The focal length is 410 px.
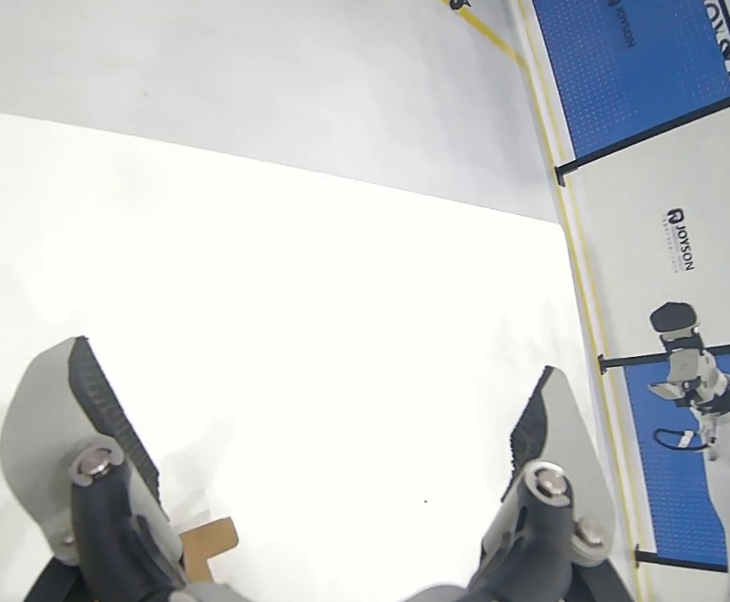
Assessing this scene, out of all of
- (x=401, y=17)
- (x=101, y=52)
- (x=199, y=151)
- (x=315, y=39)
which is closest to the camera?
(x=199, y=151)

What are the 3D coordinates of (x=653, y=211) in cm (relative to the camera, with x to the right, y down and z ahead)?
(190.7, -58.7, 288.6)

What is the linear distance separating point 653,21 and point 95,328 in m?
3.735

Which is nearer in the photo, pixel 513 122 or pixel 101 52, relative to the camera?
pixel 101 52

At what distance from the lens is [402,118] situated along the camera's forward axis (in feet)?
5.805

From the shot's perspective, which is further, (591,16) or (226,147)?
(591,16)

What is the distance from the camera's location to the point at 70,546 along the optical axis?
0.069 metres

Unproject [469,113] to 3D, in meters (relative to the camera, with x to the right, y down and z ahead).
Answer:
(0.542, -0.972, 2.288)

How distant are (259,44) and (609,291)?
2.867 metres

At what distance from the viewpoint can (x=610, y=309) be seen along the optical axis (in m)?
3.110

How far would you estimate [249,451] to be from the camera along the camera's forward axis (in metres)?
0.258

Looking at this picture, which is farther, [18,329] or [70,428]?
[18,329]

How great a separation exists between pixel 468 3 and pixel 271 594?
9.670 ft

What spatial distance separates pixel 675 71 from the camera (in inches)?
108.41

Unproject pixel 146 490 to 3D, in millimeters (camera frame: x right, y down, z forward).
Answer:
(-45, 39, 77)

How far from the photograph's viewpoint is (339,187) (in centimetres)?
38.0

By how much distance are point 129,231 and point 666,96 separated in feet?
11.525

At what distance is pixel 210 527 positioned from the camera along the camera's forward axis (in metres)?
0.206

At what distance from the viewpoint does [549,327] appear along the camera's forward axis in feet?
2.428

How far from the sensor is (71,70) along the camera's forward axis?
0.825m

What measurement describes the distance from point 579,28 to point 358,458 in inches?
148.17

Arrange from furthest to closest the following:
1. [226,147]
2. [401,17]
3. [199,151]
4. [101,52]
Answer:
[401,17] > [226,147] > [101,52] > [199,151]

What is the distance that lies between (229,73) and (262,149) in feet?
0.697
